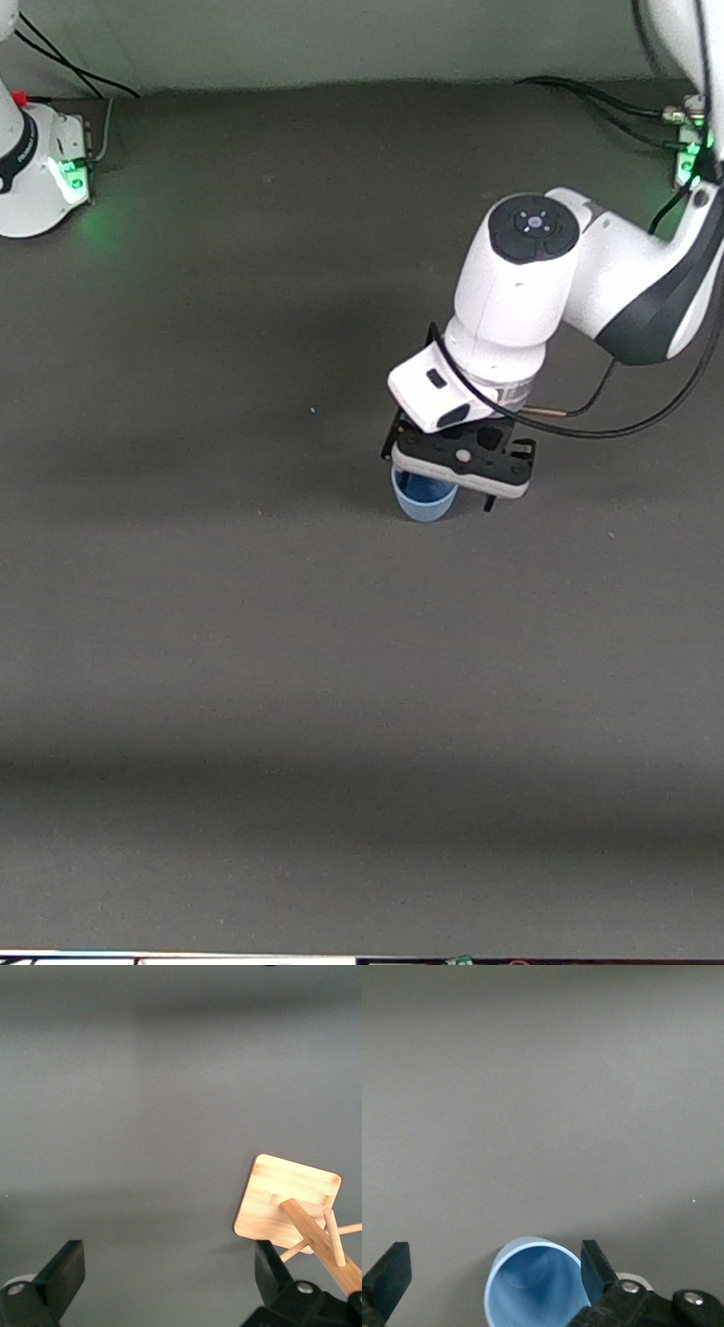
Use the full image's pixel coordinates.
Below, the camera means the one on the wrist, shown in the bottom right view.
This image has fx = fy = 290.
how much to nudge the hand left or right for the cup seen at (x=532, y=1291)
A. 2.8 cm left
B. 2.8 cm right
B.
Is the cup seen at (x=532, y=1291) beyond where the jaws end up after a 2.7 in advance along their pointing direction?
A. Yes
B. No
A.
